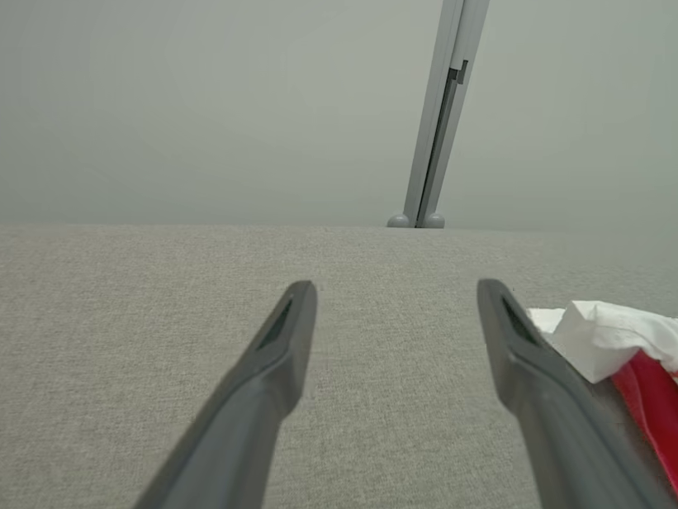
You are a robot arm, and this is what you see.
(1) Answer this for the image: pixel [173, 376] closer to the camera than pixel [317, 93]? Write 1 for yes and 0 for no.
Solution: 1
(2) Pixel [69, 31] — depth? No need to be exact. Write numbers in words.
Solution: fifty-three centimetres
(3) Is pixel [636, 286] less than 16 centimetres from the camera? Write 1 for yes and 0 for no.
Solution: 0
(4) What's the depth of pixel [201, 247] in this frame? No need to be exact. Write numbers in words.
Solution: thirty-six centimetres
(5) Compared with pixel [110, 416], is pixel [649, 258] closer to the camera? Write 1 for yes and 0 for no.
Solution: 0
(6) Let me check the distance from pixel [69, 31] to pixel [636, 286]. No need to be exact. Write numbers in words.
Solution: seventy centimetres
